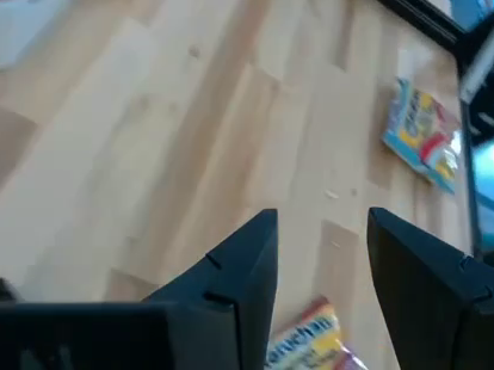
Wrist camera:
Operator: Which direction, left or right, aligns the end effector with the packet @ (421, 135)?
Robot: Right.
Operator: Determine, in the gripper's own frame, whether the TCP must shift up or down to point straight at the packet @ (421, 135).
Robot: Down.
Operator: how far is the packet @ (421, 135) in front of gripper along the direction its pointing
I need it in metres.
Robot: 0.384 metres.
